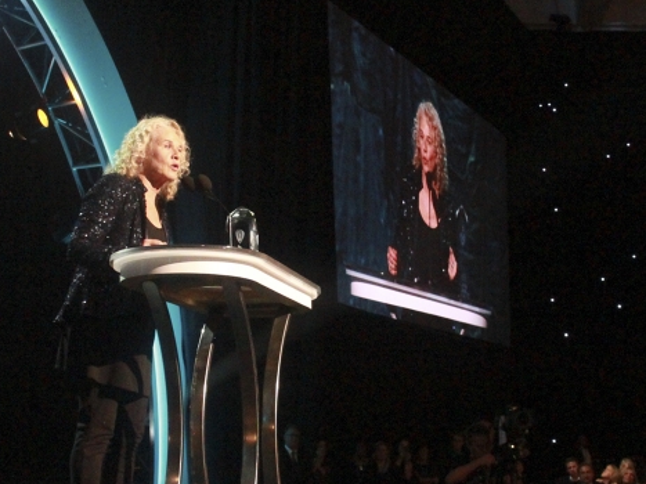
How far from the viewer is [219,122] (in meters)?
5.97

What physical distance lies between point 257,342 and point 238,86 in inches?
62.8

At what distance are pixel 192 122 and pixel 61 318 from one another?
3851mm

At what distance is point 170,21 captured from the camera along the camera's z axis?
599 centimetres

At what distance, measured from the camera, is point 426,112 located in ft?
24.8

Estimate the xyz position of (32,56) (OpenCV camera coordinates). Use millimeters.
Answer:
(-1753, -1127, 6360)

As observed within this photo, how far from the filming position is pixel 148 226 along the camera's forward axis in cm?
228

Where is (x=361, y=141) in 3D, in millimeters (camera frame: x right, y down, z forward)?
(258, -654, 6551)

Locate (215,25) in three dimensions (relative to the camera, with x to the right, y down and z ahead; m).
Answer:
(-0.63, -1.28, 6.08)

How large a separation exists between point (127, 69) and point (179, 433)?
3.85 metres

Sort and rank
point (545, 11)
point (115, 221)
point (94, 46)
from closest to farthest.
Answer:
point (115, 221), point (94, 46), point (545, 11)

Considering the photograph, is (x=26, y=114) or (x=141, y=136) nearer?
(x=141, y=136)

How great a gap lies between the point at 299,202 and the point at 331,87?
30.3 inches

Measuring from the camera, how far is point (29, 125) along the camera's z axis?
6.43m

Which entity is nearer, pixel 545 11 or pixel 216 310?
pixel 216 310

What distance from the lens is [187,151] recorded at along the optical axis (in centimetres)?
232

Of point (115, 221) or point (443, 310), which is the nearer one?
point (115, 221)

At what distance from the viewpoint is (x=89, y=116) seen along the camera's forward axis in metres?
5.45

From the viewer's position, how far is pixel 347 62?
6.51m

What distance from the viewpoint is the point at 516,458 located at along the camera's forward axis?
7015 mm

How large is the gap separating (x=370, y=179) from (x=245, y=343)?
4.62m

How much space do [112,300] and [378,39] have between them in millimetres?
5011

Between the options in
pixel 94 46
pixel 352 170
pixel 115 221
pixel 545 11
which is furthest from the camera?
pixel 545 11
